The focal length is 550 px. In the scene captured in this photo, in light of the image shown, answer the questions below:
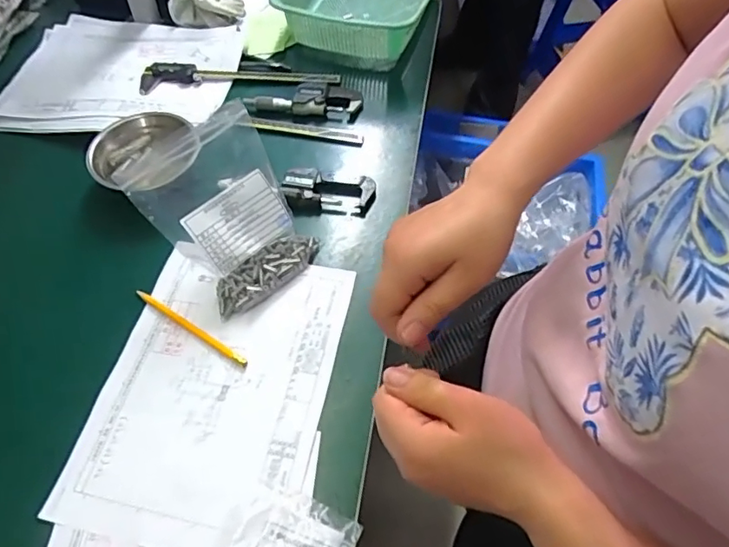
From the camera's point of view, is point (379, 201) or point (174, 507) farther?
point (379, 201)

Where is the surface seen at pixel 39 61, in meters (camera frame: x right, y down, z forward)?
(-0.454, -0.296, 0.737)

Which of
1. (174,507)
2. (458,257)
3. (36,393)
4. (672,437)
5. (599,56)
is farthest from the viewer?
(36,393)

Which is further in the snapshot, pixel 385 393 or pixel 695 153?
pixel 385 393

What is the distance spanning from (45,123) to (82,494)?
46.2cm

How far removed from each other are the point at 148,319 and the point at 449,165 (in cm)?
74.2

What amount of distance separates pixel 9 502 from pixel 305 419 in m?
0.28

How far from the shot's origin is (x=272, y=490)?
1.475 ft

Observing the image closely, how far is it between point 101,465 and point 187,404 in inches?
3.36

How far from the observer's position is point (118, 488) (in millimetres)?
467

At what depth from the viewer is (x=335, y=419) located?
1.667 ft

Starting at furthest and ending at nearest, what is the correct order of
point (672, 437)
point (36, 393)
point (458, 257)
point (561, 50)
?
point (561, 50) > point (36, 393) > point (458, 257) > point (672, 437)

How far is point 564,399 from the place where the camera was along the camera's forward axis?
0.33m

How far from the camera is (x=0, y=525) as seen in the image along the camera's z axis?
0.49 meters

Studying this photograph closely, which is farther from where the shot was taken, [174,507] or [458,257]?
[174,507]

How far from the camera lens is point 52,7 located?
776 mm

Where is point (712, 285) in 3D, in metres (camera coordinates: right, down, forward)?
(0.124, 0.004, 0.201)

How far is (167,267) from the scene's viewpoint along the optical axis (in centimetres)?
58.4

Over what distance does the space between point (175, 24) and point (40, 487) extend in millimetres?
630

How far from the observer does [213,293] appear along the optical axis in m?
0.58

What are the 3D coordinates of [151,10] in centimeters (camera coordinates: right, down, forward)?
(-31.0, -38.2, 77.0)

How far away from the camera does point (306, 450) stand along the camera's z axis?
0.48 m

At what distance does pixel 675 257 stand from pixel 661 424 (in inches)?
2.56
